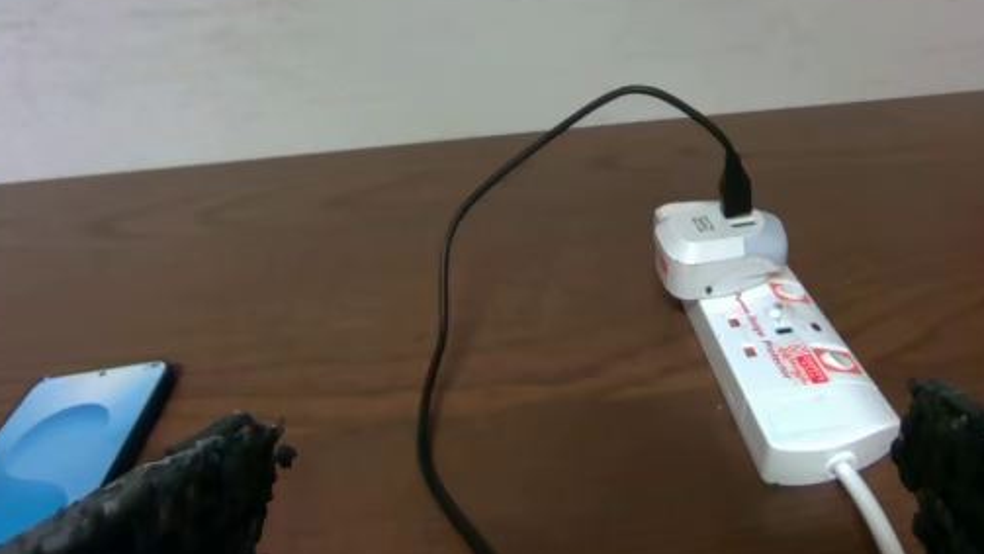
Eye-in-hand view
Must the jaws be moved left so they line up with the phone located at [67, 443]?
Yes.

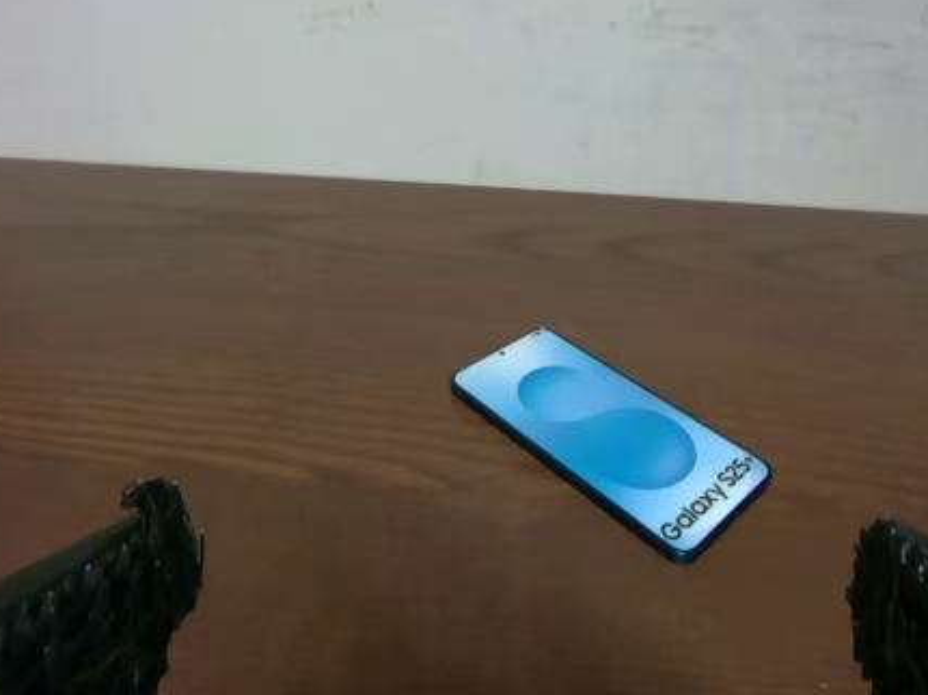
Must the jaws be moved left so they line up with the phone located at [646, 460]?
No.

